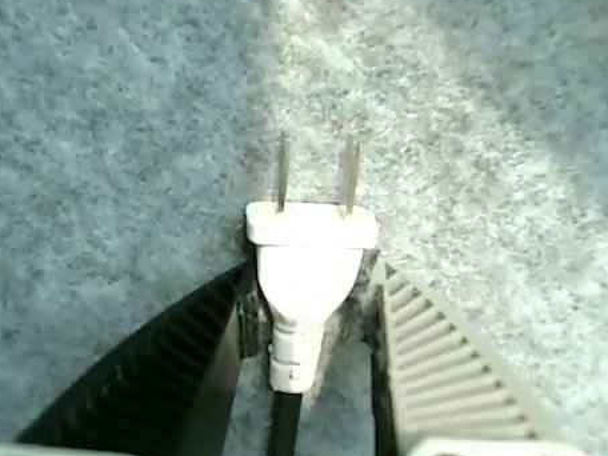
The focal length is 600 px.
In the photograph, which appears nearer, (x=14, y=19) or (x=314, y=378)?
(x=14, y=19)

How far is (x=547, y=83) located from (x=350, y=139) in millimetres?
40

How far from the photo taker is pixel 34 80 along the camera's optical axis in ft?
0.35

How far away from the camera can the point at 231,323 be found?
10.7cm

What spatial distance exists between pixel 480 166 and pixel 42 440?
8.9 centimetres

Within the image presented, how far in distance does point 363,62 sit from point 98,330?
0.07m

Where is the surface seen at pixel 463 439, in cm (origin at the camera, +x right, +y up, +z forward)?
(2.0, -2.7, 7.9)

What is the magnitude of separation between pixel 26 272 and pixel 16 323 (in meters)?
0.01

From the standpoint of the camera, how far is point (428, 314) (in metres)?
0.11

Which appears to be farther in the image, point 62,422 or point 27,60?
point 27,60

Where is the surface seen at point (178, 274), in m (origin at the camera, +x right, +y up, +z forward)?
(-0.025, -0.009, 0.120)

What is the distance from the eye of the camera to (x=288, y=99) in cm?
11.2

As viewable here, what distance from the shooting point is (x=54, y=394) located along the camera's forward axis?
12.4 cm

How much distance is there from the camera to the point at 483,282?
12.6 cm

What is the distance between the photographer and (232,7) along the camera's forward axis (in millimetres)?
107

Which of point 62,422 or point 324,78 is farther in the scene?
point 324,78

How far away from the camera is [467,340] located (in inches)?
3.98

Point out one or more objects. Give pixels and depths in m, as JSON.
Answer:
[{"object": "white two-prong plug", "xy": [308, 255], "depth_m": 0.114}]
